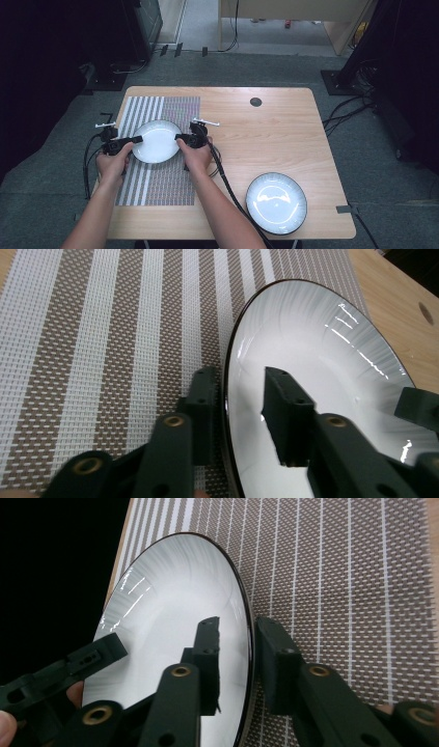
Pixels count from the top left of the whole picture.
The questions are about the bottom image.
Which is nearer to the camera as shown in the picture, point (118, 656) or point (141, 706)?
point (141, 706)

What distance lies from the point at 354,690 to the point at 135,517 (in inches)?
12.68

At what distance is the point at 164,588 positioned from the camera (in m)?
0.18

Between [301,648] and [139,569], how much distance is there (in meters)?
0.14

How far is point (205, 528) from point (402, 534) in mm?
134

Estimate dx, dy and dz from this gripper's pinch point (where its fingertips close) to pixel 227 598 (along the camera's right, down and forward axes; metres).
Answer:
(-0.005, -0.019, 0.004)

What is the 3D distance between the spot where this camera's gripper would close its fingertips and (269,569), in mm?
46

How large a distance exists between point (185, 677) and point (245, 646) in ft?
0.14

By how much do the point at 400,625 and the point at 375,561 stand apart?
1.16 inches

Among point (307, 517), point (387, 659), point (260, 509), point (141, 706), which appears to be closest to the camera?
point (141, 706)

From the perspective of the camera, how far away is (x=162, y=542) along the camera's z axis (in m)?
0.16

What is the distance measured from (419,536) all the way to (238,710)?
99mm

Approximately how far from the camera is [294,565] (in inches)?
4.71

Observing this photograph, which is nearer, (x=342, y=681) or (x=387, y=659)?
(x=342, y=681)

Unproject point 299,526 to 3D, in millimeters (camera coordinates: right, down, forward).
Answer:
(44, -53, 123)

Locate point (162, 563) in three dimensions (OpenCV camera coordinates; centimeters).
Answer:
(-4.3, -4.5, 17.1)

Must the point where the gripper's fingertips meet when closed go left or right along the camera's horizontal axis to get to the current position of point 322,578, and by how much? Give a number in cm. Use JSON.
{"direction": "right", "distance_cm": 4.1}

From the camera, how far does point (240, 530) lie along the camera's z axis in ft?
0.51

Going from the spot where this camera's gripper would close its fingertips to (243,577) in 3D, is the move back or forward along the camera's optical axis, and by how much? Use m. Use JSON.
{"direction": "forward", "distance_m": 0.031}

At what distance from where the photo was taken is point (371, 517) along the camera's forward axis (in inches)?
3.90

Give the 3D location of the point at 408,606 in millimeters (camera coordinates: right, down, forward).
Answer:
(70, -6, 83)

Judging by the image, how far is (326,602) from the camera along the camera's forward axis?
103 millimetres

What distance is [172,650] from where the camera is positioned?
17.1 cm

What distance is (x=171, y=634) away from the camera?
174 millimetres

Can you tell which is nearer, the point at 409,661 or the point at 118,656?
the point at 409,661

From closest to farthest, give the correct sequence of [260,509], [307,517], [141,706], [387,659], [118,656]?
1. [141,706]
2. [387,659]
3. [307,517]
4. [260,509]
5. [118,656]

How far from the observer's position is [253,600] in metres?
0.13
